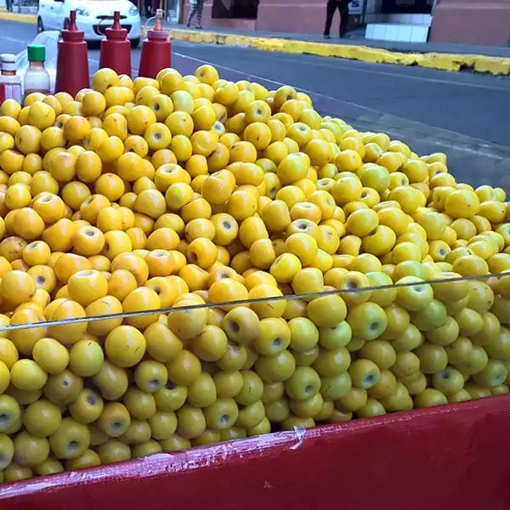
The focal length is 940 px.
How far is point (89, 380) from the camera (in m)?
1.72
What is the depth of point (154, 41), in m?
2.12
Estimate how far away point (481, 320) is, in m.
1.80
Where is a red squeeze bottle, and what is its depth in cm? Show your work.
Position in the image: (72, 59)
Edge pixels: (72, 95), (73, 10)
Size in the image = √((73 - 72)² + (95 - 10)²) = 85 px
Actual size ≈ 19.2 cm
Depth = focal length × actual size / size in the image = 940 × 19.2 / 85 = 212.3 cm
